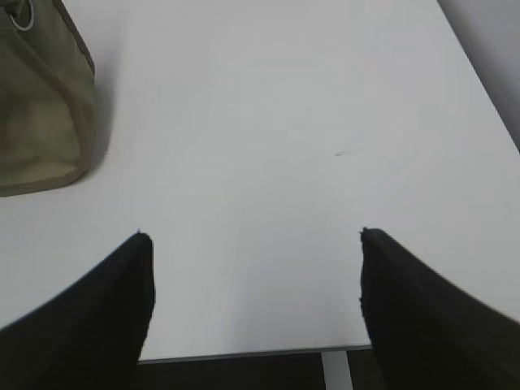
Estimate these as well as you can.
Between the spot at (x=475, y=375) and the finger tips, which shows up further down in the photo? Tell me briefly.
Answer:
The spot at (x=475, y=375) is further down in the photo.
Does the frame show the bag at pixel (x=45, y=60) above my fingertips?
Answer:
Yes.
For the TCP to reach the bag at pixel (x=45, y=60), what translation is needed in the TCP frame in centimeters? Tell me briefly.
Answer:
The fingertips need to go 17.5 cm to the left, 2.4 cm up and 25.9 cm forward.
